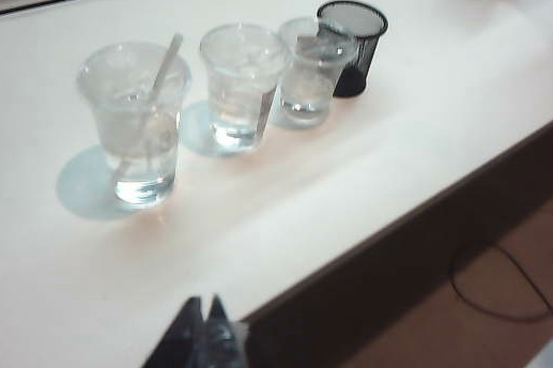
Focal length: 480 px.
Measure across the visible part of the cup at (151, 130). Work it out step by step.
Actual size ~ 16.1 cm
Edges: (121, 42), (171, 189)
Size in pixels = sqrt((171 - 121)**2 + (189 - 42)**2) = 155 px
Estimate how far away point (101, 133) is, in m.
0.435
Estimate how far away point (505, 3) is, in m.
0.921
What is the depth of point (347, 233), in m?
0.504
